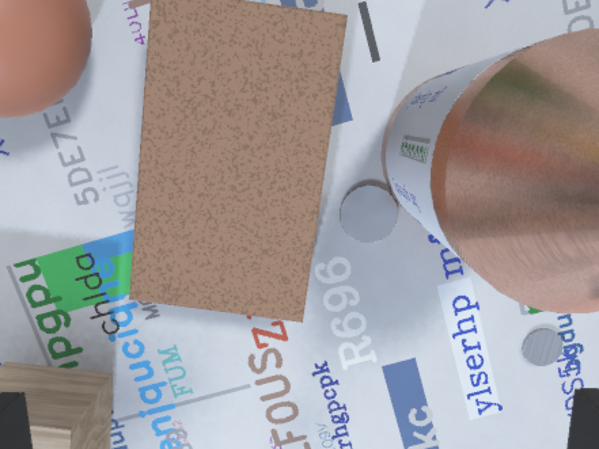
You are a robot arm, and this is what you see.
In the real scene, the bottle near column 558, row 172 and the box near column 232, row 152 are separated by 5 inches, point to point.
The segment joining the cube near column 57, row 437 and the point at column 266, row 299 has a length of 4 inches.
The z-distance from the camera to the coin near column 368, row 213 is 10 inches.
